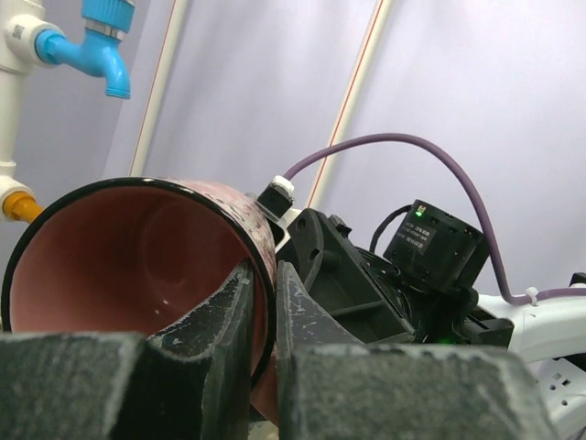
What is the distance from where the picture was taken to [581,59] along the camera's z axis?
632 millimetres

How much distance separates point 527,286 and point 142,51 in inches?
33.17

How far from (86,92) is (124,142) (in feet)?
0.403

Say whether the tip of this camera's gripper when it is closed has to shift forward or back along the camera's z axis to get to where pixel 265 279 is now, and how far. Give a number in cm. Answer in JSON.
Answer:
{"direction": "back", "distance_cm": 2.9}

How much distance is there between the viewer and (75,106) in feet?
2.323

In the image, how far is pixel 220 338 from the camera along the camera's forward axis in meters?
0.076

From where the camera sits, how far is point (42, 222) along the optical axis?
4.90 inches

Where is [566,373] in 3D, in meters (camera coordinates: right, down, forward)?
(0.300, 0.168, 0.433)

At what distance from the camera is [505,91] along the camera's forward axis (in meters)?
0.661

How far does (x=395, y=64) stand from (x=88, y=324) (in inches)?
26.80

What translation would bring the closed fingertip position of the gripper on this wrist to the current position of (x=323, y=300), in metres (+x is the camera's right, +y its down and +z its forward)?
(0.026, 0.025, 0.066)

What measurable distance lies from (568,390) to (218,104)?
0.683m

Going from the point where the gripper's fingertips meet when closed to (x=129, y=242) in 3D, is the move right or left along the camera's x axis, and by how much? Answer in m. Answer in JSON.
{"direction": "left", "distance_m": 0.061}

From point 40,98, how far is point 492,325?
0.713m

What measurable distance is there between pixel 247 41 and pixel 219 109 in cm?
13.5

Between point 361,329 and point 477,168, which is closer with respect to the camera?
point 361,329

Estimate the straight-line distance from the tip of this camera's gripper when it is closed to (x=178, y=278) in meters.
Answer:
0.058

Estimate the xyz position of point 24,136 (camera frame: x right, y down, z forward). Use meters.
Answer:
(-0.440, -0.137, 0.634)

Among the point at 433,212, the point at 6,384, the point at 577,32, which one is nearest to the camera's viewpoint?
the point at 6,384

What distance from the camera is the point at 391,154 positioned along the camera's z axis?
2.292 feet

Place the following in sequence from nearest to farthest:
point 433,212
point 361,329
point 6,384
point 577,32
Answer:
point 6,384, point 361,329, point 433,212, point 577,32

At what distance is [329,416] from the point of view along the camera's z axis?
0.101ft

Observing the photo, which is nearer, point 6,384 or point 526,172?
point 6,384

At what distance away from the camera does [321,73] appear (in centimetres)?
70.6

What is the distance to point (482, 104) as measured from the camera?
672 mm

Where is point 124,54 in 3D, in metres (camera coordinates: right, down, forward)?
(-0.326, -0.321, 0.757)

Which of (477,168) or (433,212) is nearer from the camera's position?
(433,212)
